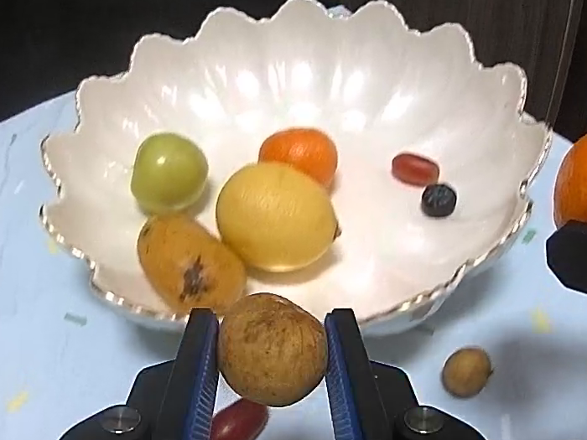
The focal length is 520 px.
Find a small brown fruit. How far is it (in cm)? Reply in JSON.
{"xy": [273, 349], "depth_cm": 10.6}
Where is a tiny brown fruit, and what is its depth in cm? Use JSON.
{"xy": [466, 371], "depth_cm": 20.8}
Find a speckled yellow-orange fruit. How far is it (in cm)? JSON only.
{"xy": [189, 261], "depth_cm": 22.7}
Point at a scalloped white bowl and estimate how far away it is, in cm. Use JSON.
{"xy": [360, 68], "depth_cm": 36.9}
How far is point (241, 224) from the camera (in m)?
0.25
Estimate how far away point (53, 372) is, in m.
0.25
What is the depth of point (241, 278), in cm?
23.8
